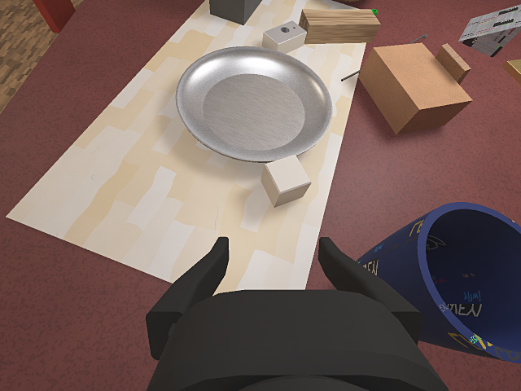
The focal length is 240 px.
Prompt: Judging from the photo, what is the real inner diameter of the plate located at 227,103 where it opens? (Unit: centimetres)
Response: Approximately 20.2 centimeters

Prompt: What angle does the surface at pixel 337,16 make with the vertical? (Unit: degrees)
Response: Approximately 90°

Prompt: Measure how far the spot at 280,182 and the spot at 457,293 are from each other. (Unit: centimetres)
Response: Approximately 17.5 centimeters

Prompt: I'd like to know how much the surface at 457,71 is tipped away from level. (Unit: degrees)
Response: Approximately 71°

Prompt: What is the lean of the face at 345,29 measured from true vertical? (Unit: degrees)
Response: Approximately 0°

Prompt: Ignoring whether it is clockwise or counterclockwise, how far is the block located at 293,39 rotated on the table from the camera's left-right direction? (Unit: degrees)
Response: Approximately 40°

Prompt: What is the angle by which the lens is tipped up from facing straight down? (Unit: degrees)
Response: Approximately 27°

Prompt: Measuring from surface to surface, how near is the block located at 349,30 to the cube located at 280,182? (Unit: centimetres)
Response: Approximately 26.7 centimeters

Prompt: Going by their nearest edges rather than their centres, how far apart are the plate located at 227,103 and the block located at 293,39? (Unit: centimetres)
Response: Approximately 2.1 centimeters

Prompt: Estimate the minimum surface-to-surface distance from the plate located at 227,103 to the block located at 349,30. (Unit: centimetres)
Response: Approximately 8.3 centimeters

